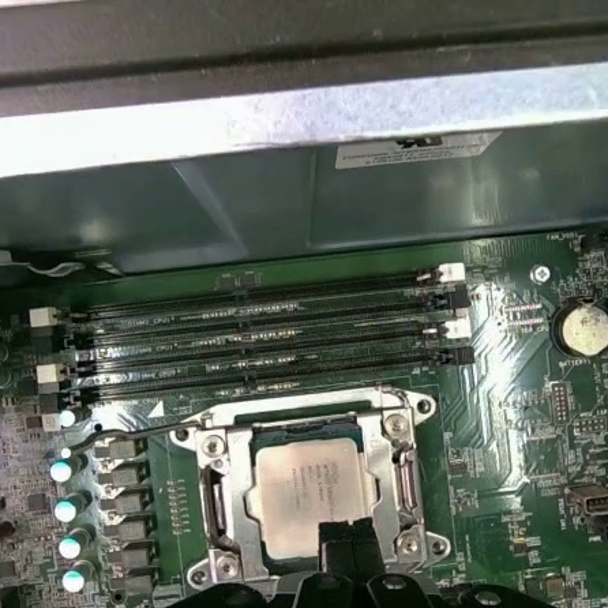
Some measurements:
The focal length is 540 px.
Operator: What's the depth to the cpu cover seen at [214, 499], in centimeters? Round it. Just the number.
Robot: 21
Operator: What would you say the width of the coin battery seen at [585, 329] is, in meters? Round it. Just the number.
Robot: 0.02
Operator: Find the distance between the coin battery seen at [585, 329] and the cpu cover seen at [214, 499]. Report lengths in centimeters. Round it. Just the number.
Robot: 16
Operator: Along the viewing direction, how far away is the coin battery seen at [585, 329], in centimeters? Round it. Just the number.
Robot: 21
